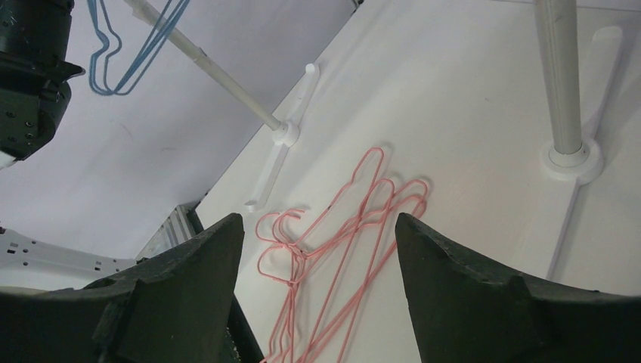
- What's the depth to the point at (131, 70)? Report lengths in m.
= 0.671
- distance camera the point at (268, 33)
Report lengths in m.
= 0.783
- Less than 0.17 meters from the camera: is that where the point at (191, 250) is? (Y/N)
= Y
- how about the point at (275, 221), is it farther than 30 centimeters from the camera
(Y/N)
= Y
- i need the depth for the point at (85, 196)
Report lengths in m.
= 0.745
